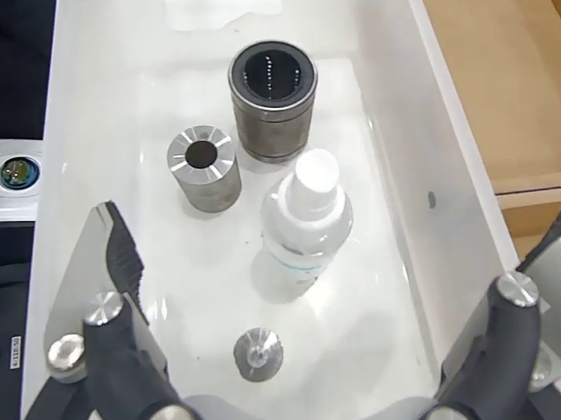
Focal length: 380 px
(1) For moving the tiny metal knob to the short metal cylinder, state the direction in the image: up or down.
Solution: Up
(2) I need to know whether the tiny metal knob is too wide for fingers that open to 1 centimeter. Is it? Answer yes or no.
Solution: Yes
